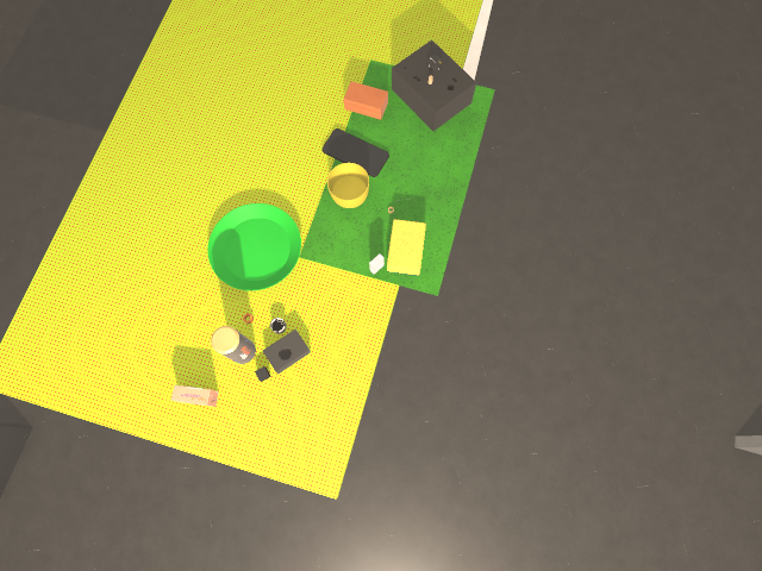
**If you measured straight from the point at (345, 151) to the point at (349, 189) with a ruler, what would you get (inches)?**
3.8 inches

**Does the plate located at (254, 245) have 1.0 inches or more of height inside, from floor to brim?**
No

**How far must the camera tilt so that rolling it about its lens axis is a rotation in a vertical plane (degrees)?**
73°

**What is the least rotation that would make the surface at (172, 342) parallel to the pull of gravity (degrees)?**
90°

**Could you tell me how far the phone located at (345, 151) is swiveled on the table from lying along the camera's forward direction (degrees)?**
59°

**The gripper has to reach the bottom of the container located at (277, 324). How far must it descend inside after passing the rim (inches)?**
0.6 inches

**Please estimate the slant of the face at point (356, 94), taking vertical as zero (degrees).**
89°

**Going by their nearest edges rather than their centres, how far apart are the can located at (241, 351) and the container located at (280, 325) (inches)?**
1.9 inches

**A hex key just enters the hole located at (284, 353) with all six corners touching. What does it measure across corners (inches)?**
1.0 inches

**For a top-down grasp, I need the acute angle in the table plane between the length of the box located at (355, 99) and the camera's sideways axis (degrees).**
19°

